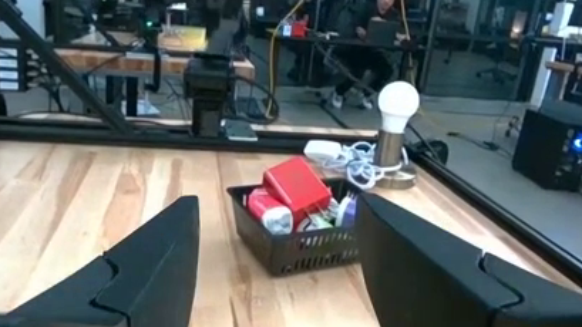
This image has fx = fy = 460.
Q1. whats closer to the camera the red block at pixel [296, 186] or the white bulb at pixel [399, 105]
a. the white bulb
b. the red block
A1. b

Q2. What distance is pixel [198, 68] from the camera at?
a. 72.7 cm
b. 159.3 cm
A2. a

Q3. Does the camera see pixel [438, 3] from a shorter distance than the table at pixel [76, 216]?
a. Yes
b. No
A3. b

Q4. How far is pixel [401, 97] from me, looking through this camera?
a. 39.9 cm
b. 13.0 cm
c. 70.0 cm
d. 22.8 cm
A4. c

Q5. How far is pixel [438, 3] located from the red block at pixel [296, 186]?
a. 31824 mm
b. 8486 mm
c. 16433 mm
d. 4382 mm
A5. d

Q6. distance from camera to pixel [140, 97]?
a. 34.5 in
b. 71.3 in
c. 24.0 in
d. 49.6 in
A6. b

